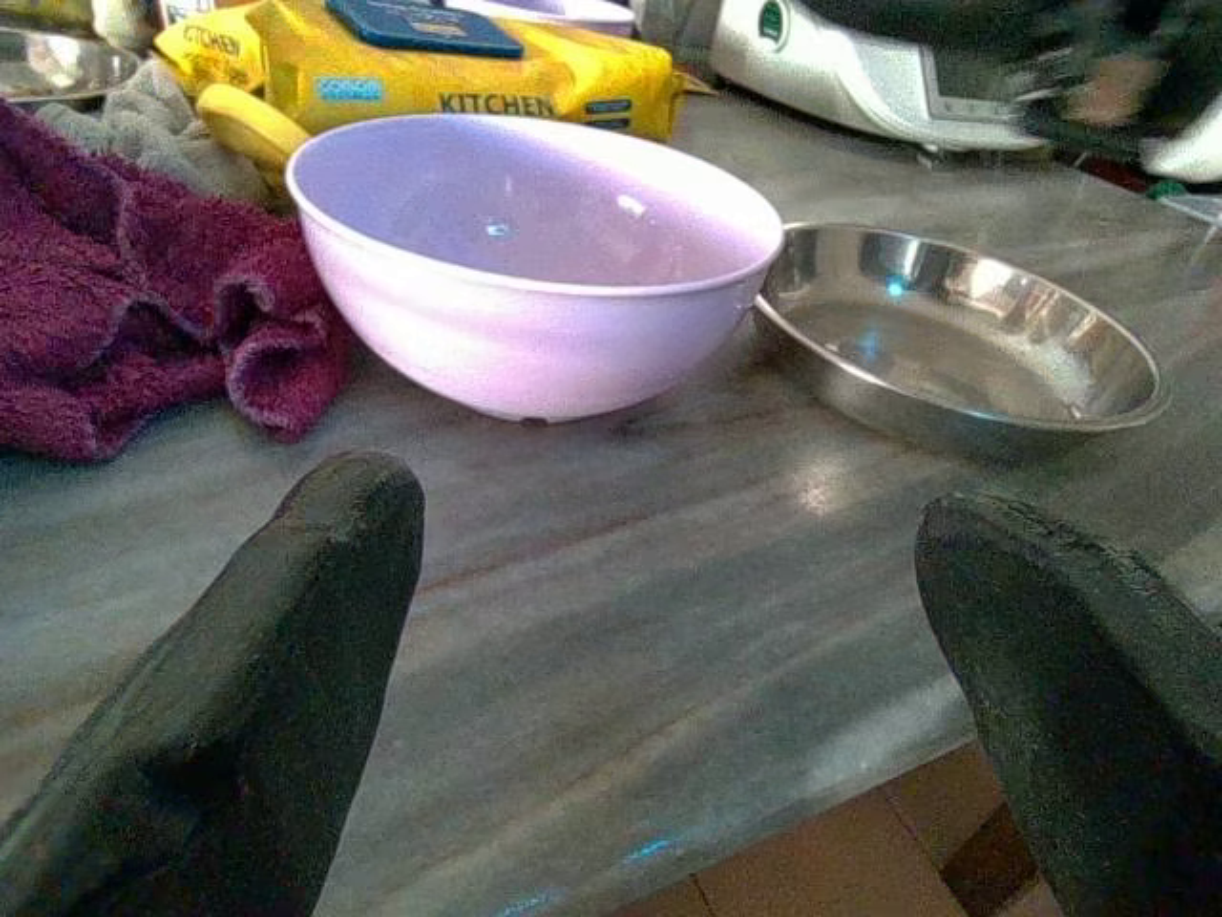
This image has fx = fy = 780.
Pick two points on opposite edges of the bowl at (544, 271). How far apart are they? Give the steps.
Real span ≈ 11.6 cm
Opposite edges: (304, 237), (750, 301)
Span in pixels = √((750 − 304)² + (301 − 237)²) = 451 px
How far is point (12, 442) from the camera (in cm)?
18.4
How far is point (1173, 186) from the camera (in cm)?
78.4
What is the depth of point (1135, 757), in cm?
6.4
